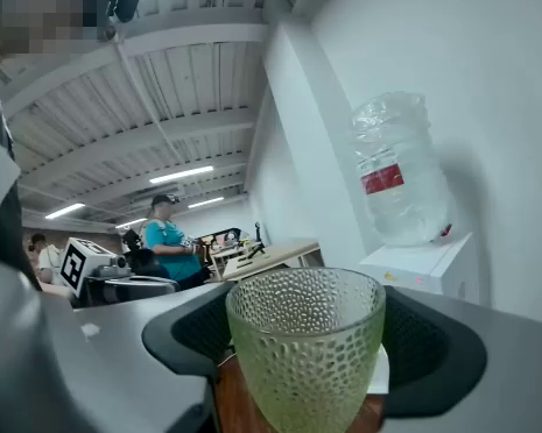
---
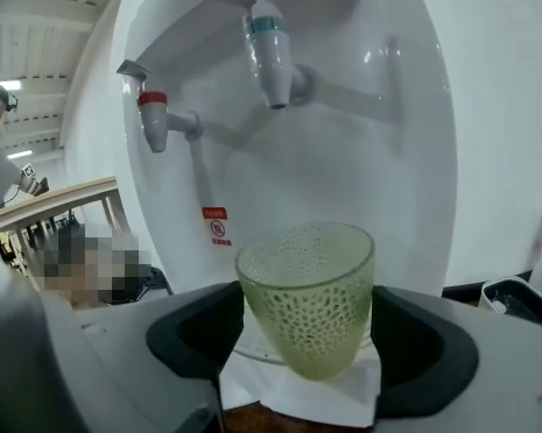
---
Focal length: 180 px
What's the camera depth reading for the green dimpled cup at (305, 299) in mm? approximately 62mm
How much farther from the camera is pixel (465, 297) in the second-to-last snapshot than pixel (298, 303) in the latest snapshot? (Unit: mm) 254mm
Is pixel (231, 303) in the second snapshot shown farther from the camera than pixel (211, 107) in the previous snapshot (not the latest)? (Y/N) N
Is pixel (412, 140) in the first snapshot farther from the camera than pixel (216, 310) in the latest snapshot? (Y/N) Y
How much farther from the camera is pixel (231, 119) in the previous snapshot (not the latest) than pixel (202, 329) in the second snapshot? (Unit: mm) 2582mm
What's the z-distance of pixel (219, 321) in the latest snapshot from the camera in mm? approximately 70mm
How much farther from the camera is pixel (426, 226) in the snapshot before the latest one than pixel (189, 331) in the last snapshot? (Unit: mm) 313mm
